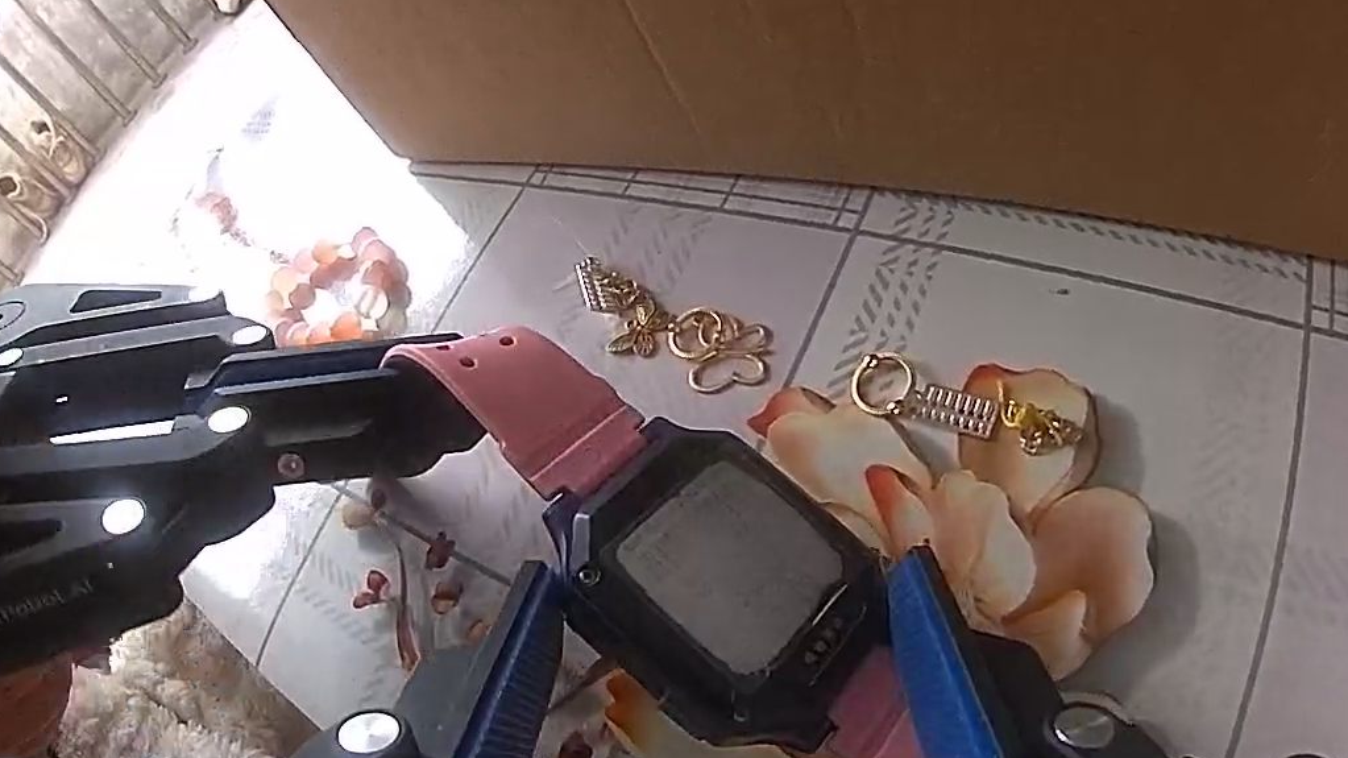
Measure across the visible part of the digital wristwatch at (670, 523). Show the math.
Real span ≈ 4.0 cm
Endpoints: (577, 631), (742, 441)
Span in the image = √((742 - 577)² + (631 - 441)²) = 252 px
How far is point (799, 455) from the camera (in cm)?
15.3
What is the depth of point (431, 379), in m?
0.14
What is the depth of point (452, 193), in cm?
23.2
